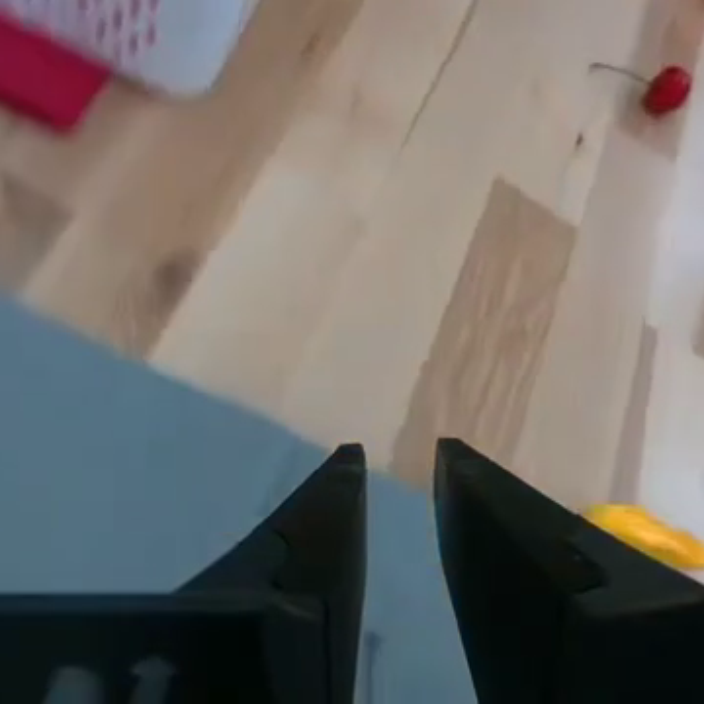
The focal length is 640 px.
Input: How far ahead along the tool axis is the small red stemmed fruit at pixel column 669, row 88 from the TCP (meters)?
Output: Along where the gripper points, the separation between its tips and the small red stemmed fruit at pixel column 669, row 88 is 0.268m.
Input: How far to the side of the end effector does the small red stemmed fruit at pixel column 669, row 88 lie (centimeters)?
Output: Seen from the wrist camera, the small red stemmed fruit at pixel column 669, row 88 is offset from the fingertips by 16.5cm right.
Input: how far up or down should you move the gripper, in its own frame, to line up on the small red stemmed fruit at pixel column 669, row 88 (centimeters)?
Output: The up/down move of the end effector in its own frame that lines it up with the small red stemmed fruit at pixel column 669, row 88 is 7.6cm up.
